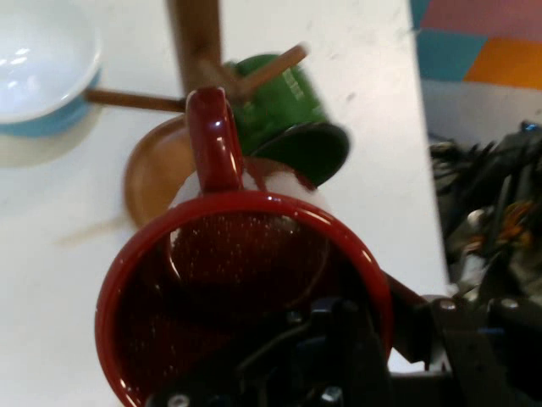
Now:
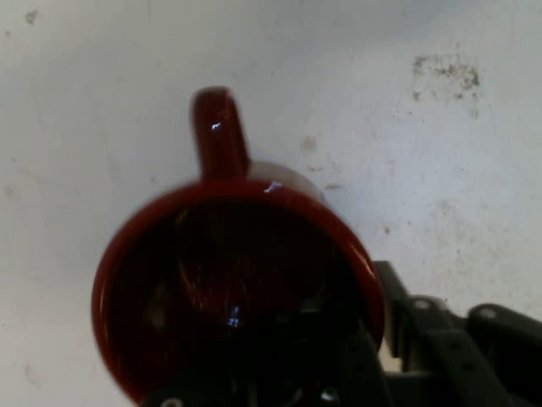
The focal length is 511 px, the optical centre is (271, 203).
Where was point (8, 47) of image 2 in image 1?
out of view
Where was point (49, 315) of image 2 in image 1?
out of view
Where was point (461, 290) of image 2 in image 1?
out of view
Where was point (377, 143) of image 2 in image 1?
out of view
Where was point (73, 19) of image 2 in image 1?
out of view
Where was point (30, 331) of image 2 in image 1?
out of view
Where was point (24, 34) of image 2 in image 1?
out of view
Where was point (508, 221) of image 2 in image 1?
out of view
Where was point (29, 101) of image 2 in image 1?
out of view
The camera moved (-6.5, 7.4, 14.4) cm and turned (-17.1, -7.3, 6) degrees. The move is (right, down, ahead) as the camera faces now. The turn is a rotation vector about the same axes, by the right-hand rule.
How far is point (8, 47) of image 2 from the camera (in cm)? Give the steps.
In image 1: out of view, so can't triangulate
Depth by eye: about 29.4 cm
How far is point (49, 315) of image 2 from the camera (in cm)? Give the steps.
In image 1: out of view, so can't triangulate
Depth by eye: about 27.6 cm
